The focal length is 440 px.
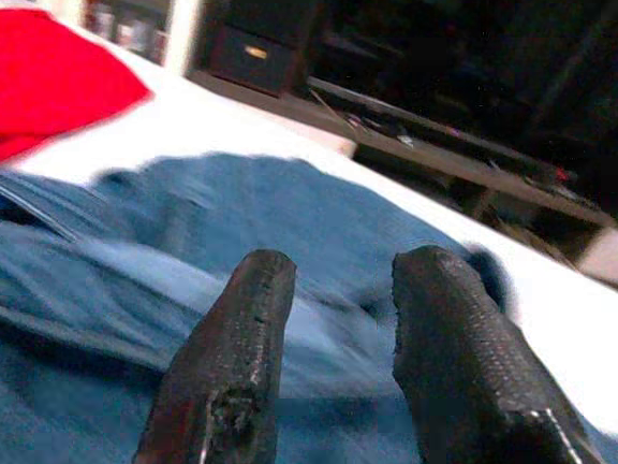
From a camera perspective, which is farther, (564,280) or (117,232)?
(564,280)

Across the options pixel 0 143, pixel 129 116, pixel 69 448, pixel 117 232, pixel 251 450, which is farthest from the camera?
pixel 129 116

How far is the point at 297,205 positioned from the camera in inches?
12.15

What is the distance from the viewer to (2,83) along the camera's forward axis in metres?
0.410

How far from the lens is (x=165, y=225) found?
24.8 centimetres

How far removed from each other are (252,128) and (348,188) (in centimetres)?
36.1

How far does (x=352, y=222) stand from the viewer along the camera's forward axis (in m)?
0.300

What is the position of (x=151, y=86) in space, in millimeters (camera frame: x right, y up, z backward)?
(-244, 225, -662)

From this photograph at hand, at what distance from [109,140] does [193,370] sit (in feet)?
1.418

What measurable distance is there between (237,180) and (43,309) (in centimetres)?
18.7

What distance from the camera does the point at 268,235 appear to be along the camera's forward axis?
28.0 cm

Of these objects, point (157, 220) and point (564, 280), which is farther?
point (564, 280)

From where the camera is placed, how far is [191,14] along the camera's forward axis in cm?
119.4

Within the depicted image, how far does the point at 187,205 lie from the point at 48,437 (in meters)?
0.157

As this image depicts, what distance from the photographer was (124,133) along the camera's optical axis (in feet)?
1.521

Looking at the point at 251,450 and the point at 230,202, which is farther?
the point at 230,202

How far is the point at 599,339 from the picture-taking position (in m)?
0.419

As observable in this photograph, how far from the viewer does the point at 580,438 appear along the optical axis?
0.056 metres

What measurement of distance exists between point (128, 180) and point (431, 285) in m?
0.216

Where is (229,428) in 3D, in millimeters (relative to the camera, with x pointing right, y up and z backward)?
(-11, -26, -57)

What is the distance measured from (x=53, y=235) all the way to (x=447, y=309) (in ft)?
0.554

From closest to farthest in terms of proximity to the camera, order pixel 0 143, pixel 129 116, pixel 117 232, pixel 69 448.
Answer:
1. pixel 69 448
2. pixel 117 232
3. pixel 0 143
4. pixel 129 116

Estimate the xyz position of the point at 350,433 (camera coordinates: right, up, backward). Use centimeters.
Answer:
(1.5, -7.4, -15.9)
